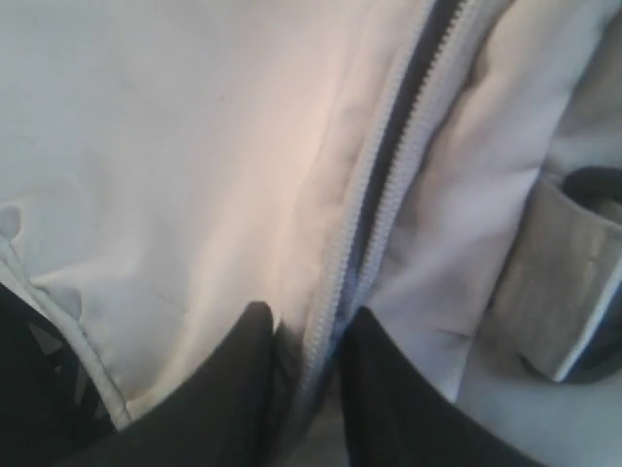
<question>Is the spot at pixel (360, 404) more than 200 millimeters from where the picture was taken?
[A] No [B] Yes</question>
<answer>[A] No</answer>
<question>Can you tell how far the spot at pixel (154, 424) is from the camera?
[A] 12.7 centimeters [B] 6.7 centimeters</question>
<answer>[B] 6.7 centimeters</answer>
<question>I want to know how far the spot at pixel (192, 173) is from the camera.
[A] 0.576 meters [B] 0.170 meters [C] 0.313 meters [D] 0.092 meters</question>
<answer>[B] 0.170 meters</answer>
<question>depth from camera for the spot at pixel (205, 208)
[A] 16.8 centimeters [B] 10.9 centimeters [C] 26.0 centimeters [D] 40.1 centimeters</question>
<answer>[A] 16.8 centimeters</answer>
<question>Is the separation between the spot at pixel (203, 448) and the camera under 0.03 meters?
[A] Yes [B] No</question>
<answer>[B] No</answer>
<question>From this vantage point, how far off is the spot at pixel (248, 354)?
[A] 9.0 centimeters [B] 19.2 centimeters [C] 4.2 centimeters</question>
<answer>[A] 9.0 centimeters</answer>
